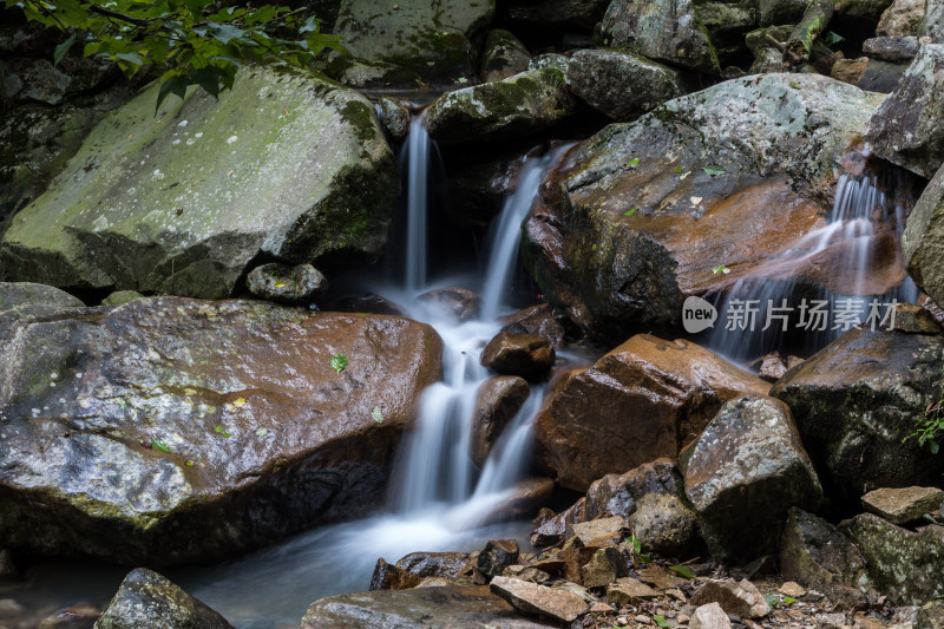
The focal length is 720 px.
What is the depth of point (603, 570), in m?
3.205
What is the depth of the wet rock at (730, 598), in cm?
287.1
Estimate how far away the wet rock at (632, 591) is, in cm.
302.3
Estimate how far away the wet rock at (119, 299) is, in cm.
621.1
